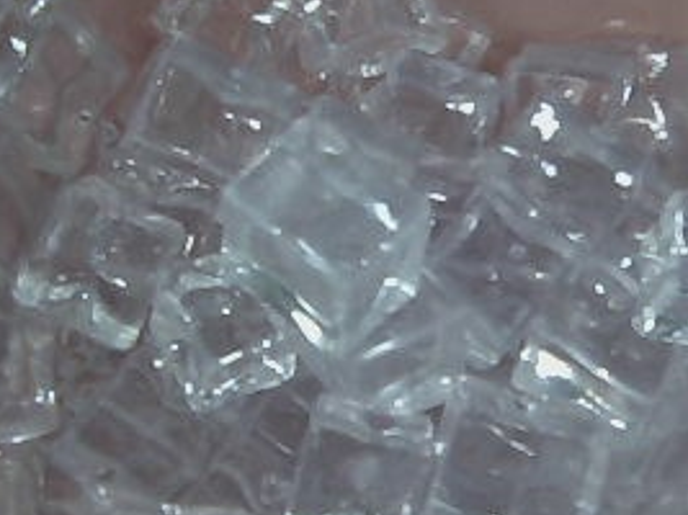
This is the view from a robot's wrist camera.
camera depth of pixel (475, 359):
18.7 centimeters
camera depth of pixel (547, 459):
17.9 centimeters
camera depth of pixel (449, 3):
23.0 centimeters
